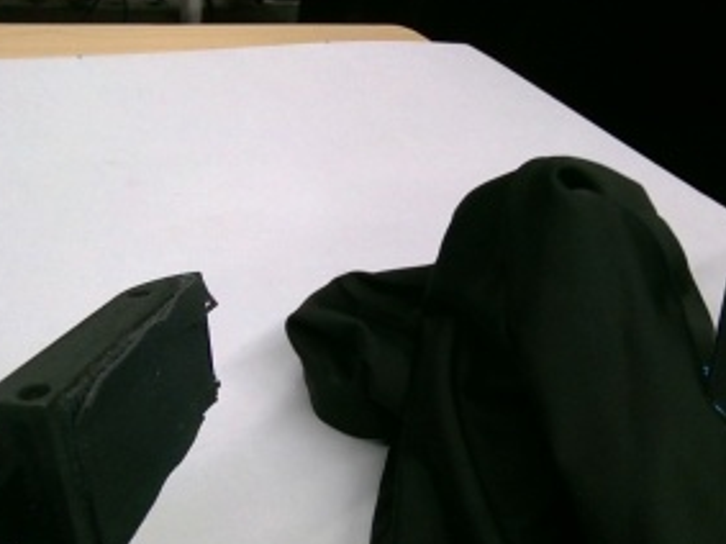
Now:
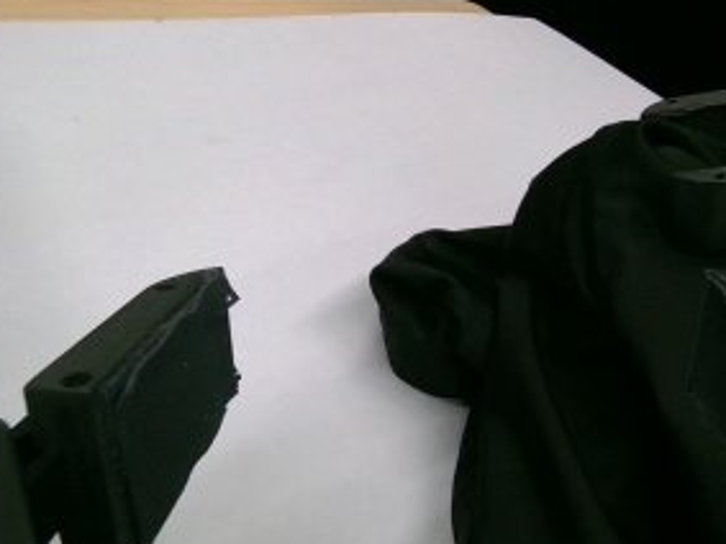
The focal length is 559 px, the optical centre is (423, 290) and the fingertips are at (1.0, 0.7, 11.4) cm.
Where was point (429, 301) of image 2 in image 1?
[345, 346]
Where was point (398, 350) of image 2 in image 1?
[318, 393]
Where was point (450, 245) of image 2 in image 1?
[370, 286]
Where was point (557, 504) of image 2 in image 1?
[467, 543]
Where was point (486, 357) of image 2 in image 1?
[403, 399]
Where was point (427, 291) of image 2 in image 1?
[342, 337]
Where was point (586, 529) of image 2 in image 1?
out of view
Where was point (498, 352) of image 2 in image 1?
[418, 393]
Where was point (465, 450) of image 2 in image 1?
[383, 491]
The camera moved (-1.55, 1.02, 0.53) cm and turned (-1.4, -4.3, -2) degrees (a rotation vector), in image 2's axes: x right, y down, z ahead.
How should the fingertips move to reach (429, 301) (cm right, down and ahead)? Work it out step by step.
Same point in image 1: (345, 346)
Lens distortion: small
With the camera's turn undone = (345, 346) rotated by (1.4, 4.3, 2) degrees = (386, 330)
Shift in x = 386 - 429 = -43 px
Pixels from centre = 386 - 423 = -37 px
Depth = (focal length * move right - pixels from centre * move ahead) / shift = (559 * (-1.55) - (-37) * 0.53) / (-43) = (-866.45 - (-19.61)) / (-43) = -846.84 / (-43) = 19.7 cm
Right of the camera = (x - centre x) * depth / focal length = (429 - 423) * 19.7 / 559 = 0.2 cm
Down from the camera = (y - centre y) * depth / focal length = (301 - 290) * 19.7 / 559 = 0.4 cm
Offset = (right, down, depth) - fingertips = (0.2, 0.4, 19.7) - (1.0, 0.7, 11.4) = (-0.8, -0.3, 8.3) cm
If I closed now, would that point be between the fingertips? no
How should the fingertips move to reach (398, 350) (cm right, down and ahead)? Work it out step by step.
Same point in image 1: (318, 393)
Lens distortion: small
With the camera's turn undone = (318, 393) rotated by (1.4, 4.3, 2) degrees = (358, 375)
Shift in x = 358 - 398 = -40 px
Pixels from centre = 358 - 423 = -65 px
Depth = (focal length * move right - pixels from centre * move ahead) / shift = (559 * (-1.55) - (-65) * 0.53) / (-40) = (-866.45 - (-34.45)) / (-40) = -832 / (-40) = 20.8 cm
Right of the camera = (x - centre x) * depth / focal length = (398 - 423) * 20.8 / 559 = -0.9 cm
Down from the camera = (y - centre y) * depth / focal length = (350 - 290) * 20.8 / 559 = 2.2 cm
Offset = (right, down, depth) - fingertips = (-0.9, 2.2, 20.8) - (1.0, 0.7, 11.4) = (-1.9, 1.5, 9.4) cm
If I closed now, would that point be between the fingertips? no
